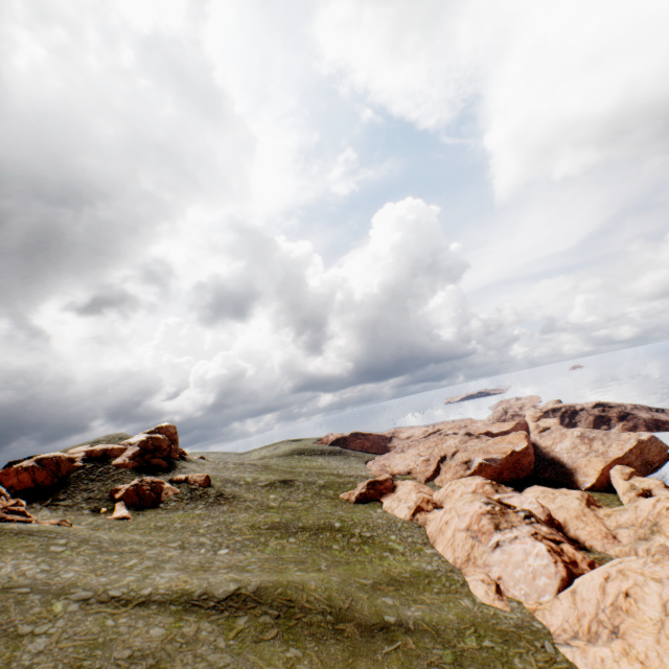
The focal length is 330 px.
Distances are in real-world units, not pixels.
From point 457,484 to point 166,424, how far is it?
56.2 m

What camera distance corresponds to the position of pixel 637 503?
150 ft

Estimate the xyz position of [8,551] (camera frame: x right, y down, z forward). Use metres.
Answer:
(-22.66, 15.10, 23.28)

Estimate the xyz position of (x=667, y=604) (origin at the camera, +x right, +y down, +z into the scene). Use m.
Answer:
(20.89, 16.95, 20.98)

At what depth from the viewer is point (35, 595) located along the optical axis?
18891 millimetres

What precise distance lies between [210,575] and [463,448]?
2688 inches

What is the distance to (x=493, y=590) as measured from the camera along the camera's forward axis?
28984 mm

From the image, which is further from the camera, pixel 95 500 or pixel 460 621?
pixel 95 500

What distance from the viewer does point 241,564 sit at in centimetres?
2892

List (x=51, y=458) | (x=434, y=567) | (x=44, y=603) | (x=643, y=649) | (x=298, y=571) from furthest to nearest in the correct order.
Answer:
(x=51, y=458), (x=434, y=567), (x=298, y=571), (x=643, y=649), (x=44, y=603)

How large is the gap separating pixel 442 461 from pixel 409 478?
9.73 m

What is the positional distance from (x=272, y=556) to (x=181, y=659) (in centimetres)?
1691

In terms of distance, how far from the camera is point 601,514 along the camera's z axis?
157ft

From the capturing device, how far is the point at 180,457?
64.4 m

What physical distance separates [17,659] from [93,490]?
36.1 metres

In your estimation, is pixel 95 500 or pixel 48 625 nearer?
pixel 48 625

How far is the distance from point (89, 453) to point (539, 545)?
195ft

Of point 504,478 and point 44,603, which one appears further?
point 504,478

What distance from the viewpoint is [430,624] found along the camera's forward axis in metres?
23.0

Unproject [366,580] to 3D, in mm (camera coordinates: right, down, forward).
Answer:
(2715, 20963, 28484)

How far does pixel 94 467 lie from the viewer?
161 ft

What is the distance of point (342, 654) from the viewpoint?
18969mm

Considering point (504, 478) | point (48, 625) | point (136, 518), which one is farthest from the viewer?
point (504, 478)
